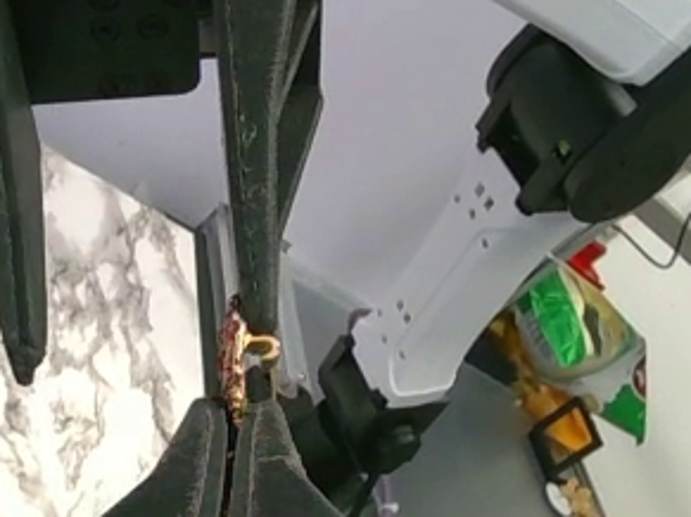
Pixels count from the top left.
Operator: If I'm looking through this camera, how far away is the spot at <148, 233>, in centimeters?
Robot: It's 80.8 centimeters away.
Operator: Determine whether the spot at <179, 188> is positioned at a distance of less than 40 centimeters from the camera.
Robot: no
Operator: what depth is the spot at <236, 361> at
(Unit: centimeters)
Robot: Depth: 15.1 centimeters.
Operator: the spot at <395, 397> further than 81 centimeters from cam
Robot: no
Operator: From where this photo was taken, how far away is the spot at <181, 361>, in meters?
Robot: I'd estimate 0.720 meters.
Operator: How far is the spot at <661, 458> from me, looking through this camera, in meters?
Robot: About 2.563 meters from the camera.
